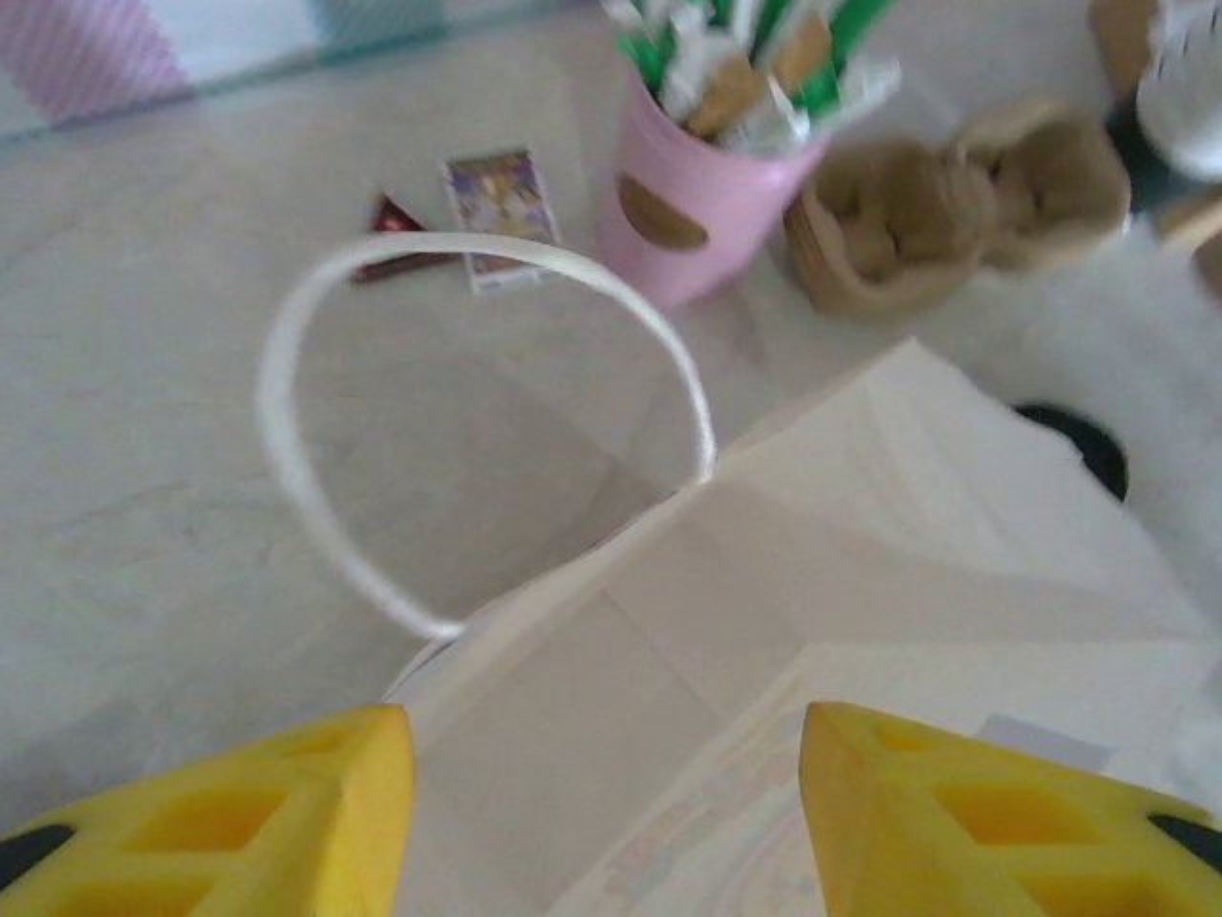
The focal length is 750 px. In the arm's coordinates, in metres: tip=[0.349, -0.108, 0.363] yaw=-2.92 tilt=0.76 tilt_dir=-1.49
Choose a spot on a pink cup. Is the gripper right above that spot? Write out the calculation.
Pink cup: pixel (694, 209)
Spot straight below the gripper: (524, 701)
Offset right in the picture ≈ 0.076 m
Offset up in the picture ≈ 0.238 m
Picture right, in the arm's axes = (cos(yaw), sin(yaw)) = (cos(-2.92), sin(-2.92)) = (-0.976, -0.220)
Picture up, in the arm's axes = (-sin(yaw), cos(yaw)) = (0.220, -0.976)
Move = offset right · picture right + offset up · picture up = 0.076 · (-0.976, -0.220) + 0.238 · (0.220, -0.976) = (-0.022, -0.249) m
New position = tip + move = (0.349, -0.108) + (-0.022, -0.249) = (0.327, -0.357) m
Distance to move = √((-0.022)² + (-0.249)²) = 0.250 m
Lined up (within 0.02 m)? 0.250 ≥ 0.02, so no
